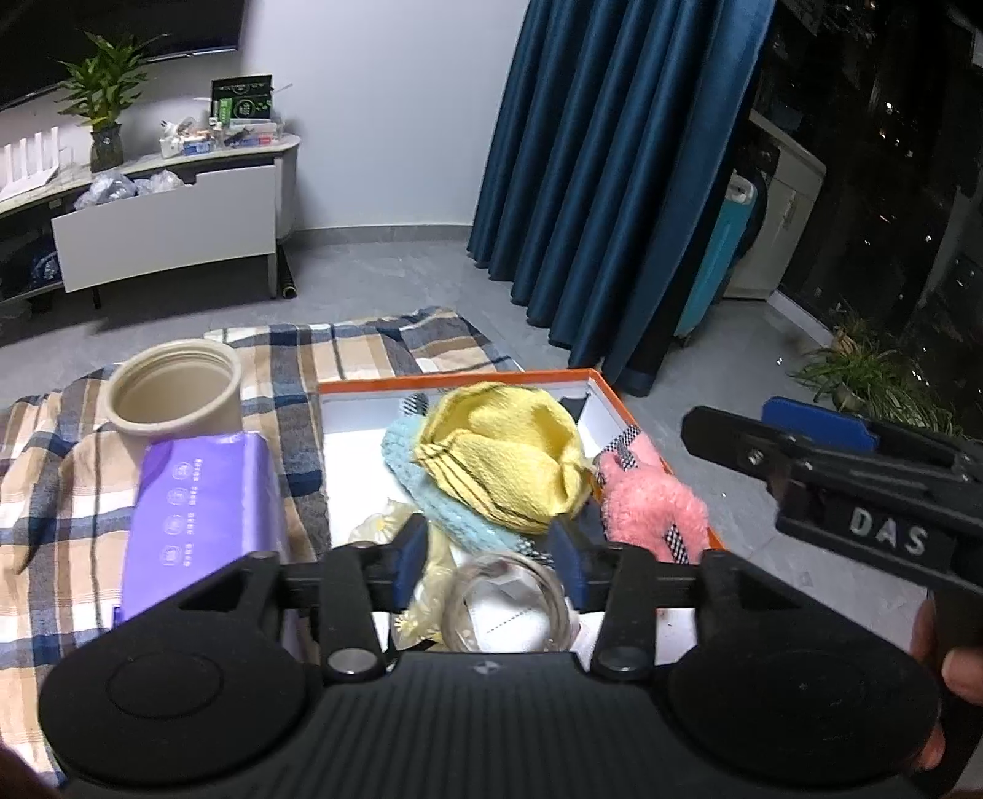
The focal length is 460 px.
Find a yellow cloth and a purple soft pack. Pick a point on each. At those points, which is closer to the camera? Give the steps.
Yellow cloth: pixel (499, 447), depth ≈ 20.4 cm
Purple soft pack: pixel (209, 506), depth ≈ 16.8 cm
Comparison: 16.8 < 20.4
Closer: purple soft pack
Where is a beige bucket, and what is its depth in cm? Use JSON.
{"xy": [179, 389], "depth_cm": 24.5}
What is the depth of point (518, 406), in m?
0.21
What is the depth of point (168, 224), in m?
0.82
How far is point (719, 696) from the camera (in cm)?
4.7
